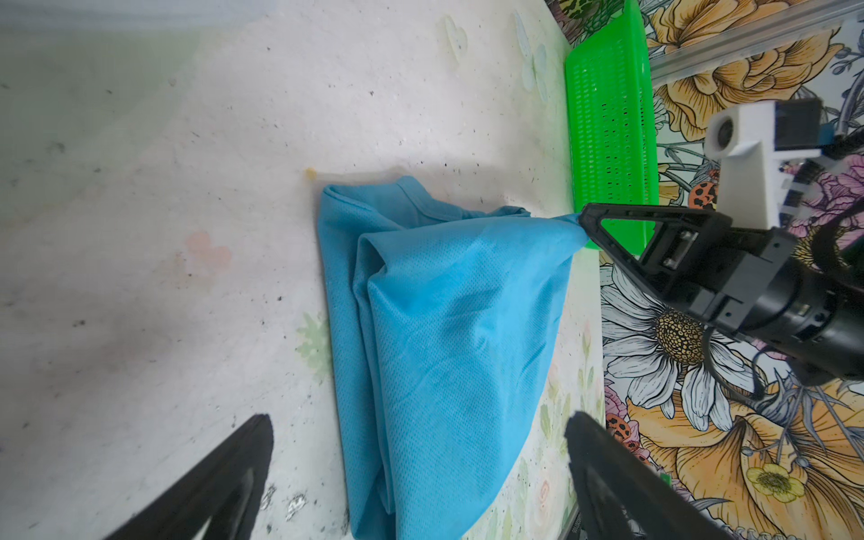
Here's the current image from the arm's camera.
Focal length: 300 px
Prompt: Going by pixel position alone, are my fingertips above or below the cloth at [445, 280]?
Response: The fingertips appear below the cloth at [445, 280] in the camera image.

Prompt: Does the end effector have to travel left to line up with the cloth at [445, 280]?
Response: No

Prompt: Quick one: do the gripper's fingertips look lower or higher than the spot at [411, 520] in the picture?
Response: The gripper's fingertips are higher in the picture.

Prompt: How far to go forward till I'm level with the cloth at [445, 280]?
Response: Around 80 mm forward.

